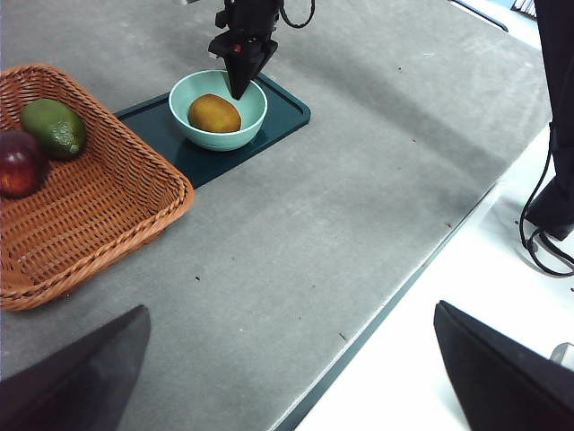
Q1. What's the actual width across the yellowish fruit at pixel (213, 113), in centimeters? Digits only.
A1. 6.3

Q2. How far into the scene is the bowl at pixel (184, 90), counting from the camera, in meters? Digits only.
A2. 0.526

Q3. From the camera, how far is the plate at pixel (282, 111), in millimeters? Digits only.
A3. 607

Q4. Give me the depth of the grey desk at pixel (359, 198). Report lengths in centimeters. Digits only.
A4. 52.5

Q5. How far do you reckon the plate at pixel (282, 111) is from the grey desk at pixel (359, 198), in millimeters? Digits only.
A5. 186

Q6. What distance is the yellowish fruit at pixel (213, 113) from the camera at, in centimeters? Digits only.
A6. 51.0

